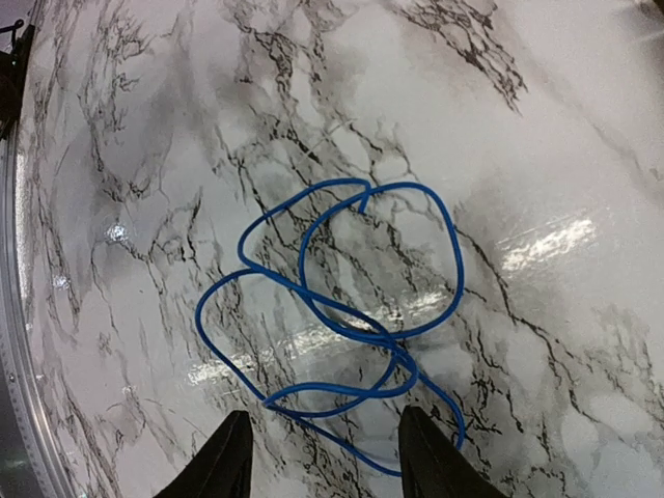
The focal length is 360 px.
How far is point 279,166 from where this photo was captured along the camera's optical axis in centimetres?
13.8

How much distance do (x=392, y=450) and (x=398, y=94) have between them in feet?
0.421

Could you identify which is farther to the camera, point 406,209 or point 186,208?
point 186,208

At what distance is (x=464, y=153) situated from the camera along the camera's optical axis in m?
0.110

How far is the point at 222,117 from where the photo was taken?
0.153 meters

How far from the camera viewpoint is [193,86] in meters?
0.163

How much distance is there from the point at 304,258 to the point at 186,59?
13.2cm

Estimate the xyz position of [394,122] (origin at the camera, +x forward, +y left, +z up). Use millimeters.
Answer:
(121, -25, 44)

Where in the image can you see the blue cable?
(342, 312)

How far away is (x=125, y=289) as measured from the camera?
17.4cm

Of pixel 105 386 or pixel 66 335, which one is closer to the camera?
pixel 105 386

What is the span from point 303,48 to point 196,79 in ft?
0.203

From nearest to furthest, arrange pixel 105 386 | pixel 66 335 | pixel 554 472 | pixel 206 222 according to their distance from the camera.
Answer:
pixel 554 472, pixel 206 222, pixel 105 386, pixel 66 335

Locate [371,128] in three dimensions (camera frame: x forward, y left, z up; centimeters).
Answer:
(12.4, -1.8, 4.3)

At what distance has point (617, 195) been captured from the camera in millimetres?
88

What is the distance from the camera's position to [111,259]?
18.1cm

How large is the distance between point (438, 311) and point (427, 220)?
3.0 cm

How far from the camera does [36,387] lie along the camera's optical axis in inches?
9.17
